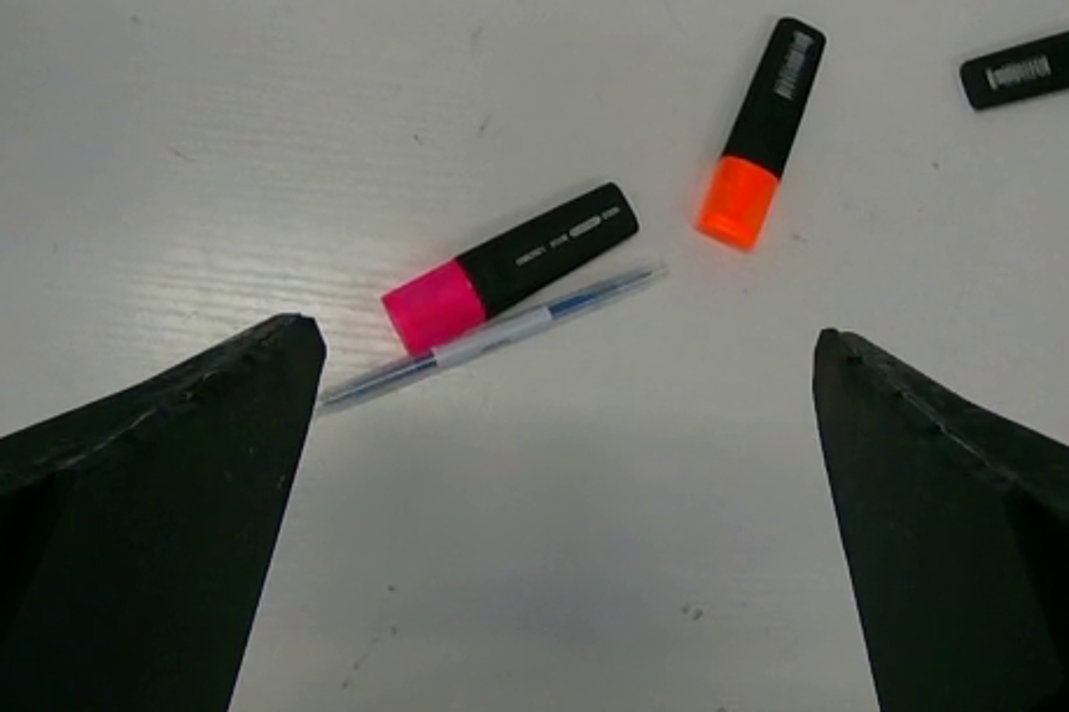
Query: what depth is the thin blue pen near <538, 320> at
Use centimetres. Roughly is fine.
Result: It's about 37 cm away.
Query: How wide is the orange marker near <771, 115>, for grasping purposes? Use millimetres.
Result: Around 26 mm across.
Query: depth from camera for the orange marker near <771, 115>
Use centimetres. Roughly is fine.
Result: It's roughly 39 cm from the lens.
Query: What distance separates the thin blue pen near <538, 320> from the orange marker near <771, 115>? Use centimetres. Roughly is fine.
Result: 13 cm
